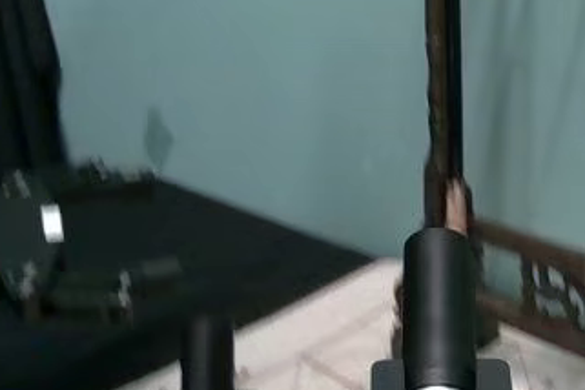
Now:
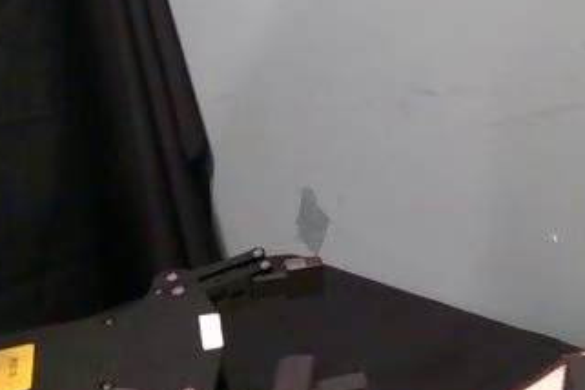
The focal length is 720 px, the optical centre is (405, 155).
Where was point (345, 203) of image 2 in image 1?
[188, 123]
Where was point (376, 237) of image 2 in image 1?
[215, 157]
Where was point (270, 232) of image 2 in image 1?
[117, 144]
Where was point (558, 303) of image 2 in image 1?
[365, 221]
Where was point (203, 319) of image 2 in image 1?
[44, 211]
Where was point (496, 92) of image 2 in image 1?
[326, 36]
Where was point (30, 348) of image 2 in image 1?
out of view
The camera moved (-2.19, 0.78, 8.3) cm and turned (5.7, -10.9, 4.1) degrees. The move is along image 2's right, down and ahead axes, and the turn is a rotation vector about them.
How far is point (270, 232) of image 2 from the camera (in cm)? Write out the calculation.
In image 1: (117, 144)
Lens distortion: small
With the camera's turn undone = (117, 144) rotated by (-5.7, 10.9, -4.1) degrees = (268, 229)
Disparity in y = 229 - 232 = -3 px, too small to triangulate
Depth by eye: about 83.7 cm
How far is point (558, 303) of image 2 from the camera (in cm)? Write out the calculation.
In image 1: (365, 221)
Lens distortion: small
With the camera's turn undone = (365, 221) rotated by (-5.7, 10.9, -4.1) degrees = (511, 293)
Disparity in x = 511 - 558 = -47 px
Pixels from centre = 511 - 405 = 106 px
Depth = (focal length * move right - pixels from centre * move ahead) / disparity = (720 * (-2.19) - 106 * 8.3) / (-47) = (-1576.8 - 879.8) / (-47) = -2456.6 / (-47) = 52.3 cm
